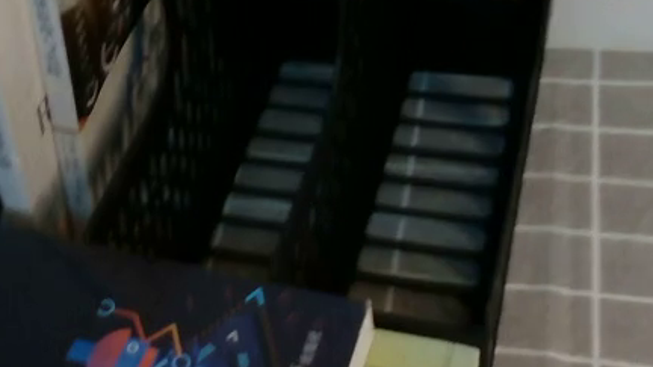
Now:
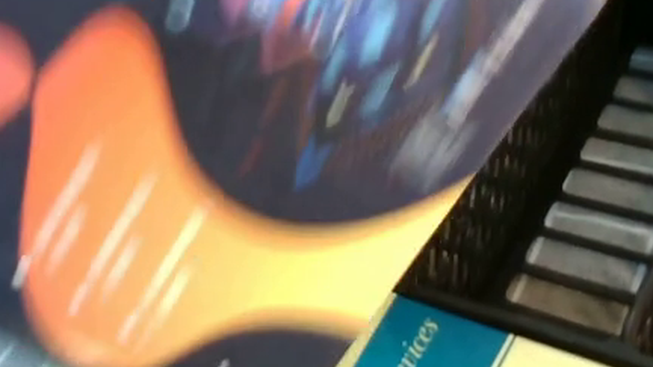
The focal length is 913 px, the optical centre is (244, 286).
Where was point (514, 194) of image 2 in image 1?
[187, 187]
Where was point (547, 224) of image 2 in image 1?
[226, 211]
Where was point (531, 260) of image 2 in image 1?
[215, 245]
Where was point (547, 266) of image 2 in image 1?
[229, 247]
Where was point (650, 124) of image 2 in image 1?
[300, 121]
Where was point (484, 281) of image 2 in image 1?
hidden
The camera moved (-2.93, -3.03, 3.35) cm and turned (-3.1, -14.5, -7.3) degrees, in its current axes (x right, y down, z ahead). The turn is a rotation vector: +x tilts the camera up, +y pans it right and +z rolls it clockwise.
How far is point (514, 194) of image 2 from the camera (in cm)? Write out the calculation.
In image 1: (187, 187)
Lens distortion: small
With the camera's turn undone = (187, 187) rotated by (3.1, 14.5, 7.3) degrees = (437, 143)
Parallax in x = 437 - 514 = -77 px
Pixels from centre = 437 - 244 = 193 px
Depth = (focal length · move right - pixels from centre · move ahead) / parallax = (913 · (-2.93) - 193 · 3.35) / (-77) = (-2675.09 - 646.55) / (-77) = -3321.64 / (-77) = 43.1 cm
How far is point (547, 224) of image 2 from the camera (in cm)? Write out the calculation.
In image 1: (226, 211)
Lens distortion: small
With the camera's turn undone = (226, 211) rotated by (3.1, 14.5, 7.3) degrees = (474, 171)
Parallax in x = 474 - 547 = -73 px
Pixels from centre = 474 - 244 = 230 px
Depth = (focal length · move right - pixels from centre · move ahead) / parallax = (913 · (-2.93) - 230 · 3.35) / (-73) = (-2675.09 - 770.5) / (-73) = -3445.59 / (-73) = 47.2 cm
